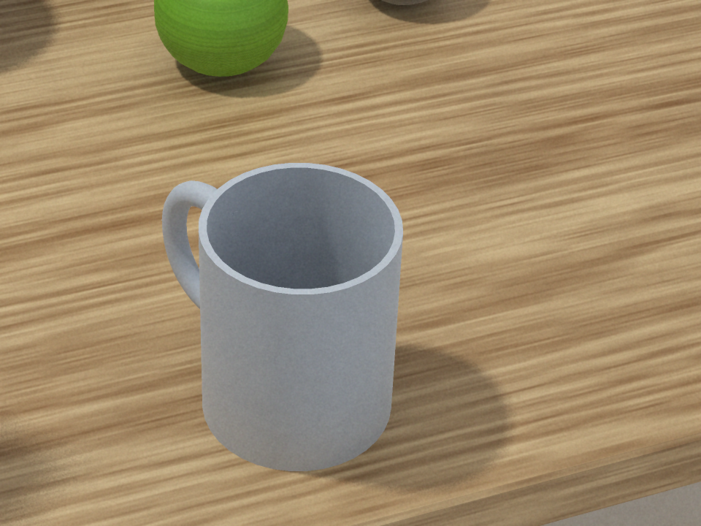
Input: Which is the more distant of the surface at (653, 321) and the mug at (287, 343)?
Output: The surface at (653, 321)
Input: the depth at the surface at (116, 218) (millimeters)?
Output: About 858 mm
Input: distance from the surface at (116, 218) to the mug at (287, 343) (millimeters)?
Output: About 180 mm
